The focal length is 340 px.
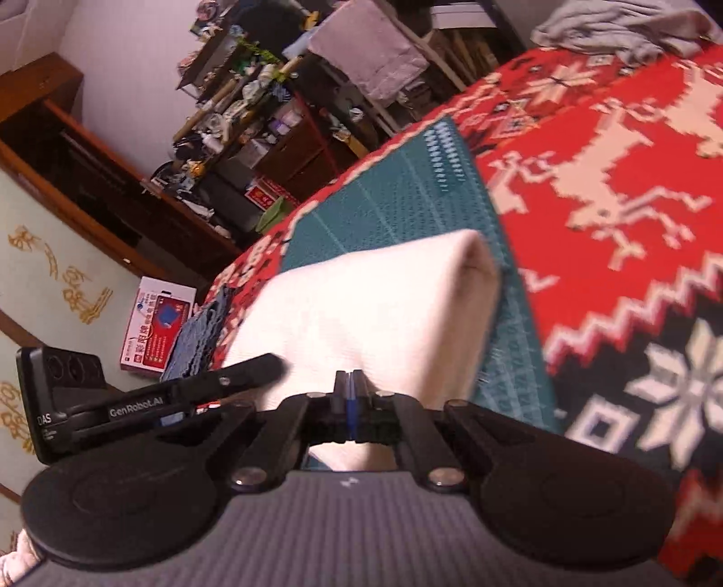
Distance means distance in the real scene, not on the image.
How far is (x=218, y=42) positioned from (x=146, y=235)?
188.9cm

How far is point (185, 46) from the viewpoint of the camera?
1.47 metres

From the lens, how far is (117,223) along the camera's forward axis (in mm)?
2507

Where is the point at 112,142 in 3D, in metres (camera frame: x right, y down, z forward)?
(-1.825, -1.204, 1.925)

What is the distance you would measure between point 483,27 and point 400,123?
2.574ft

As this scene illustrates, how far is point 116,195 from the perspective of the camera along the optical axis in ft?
7.28

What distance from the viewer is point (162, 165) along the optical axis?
2.12 meters

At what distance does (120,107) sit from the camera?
1726mm

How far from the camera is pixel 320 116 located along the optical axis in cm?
161.0

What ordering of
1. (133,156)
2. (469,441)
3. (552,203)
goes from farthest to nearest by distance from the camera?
1. (133,156)
2. (552,203)
3. (469,441)

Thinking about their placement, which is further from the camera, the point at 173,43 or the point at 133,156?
the point at 133,156

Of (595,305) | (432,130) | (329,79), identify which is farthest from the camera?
(329,79)

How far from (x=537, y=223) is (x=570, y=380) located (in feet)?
0.35

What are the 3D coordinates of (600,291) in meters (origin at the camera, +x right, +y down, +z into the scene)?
(0.124, -0.003, 0.131)

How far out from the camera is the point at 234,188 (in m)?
2.40

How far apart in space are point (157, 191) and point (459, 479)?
229.4cm

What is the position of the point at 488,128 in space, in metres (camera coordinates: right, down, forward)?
(0.144, -0.172, 0.291)

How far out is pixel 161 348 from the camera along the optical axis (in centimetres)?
147.8

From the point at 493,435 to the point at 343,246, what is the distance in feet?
1.02

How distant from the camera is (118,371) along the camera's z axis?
1.37 meters

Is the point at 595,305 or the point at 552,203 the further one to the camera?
the point at 552,203

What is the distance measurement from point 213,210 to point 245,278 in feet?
5.64

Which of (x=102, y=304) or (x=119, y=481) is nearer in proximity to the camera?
(x=119, y=481)
